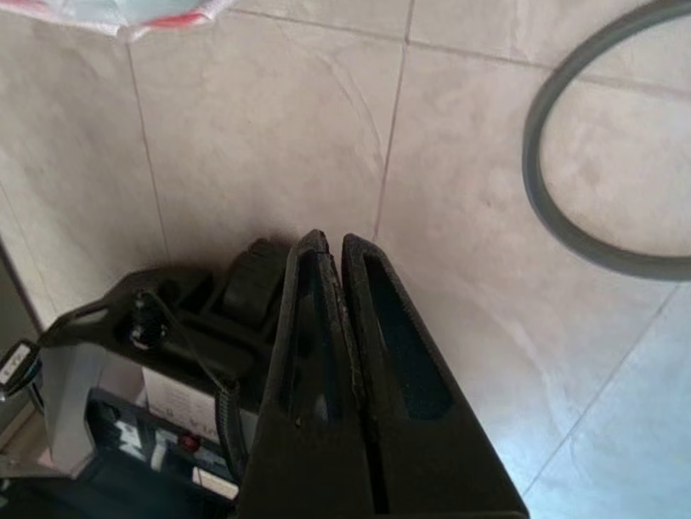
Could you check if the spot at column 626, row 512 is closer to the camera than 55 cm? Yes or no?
no

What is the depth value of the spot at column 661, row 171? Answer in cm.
approximately 49.0 cm

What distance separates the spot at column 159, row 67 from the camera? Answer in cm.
approximately 58.5 cm

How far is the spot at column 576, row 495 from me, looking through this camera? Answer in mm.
approximately 838 mm

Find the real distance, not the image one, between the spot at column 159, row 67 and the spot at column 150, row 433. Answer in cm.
approximately 41.8 cm

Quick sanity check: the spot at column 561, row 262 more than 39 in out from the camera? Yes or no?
no

